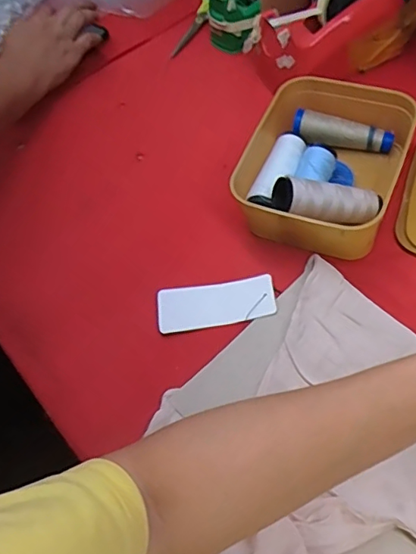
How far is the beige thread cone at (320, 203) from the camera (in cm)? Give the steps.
Opposite edges: (272, 192), (379, 211)
Actual size ≈ 11.2 cm
Apparent size = √((379 - 272)² + (211 - 192)²) = 109 px
Focal length ≈ 510 px
Depth = focal length × actual size / apparent size = 510 × 11.2 / 109 = 52.4 cm
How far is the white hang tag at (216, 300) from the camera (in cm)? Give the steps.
Opposite edges: (157, 313), (274, 295)
Actual size ≈ 12.3 cm
Apparent size = √((274 - 157)² + (313 - 295)²) = 118 px
Depth = focal length × actual size / apparent size = 510 × 12.3 / 118 = 53.2 cm
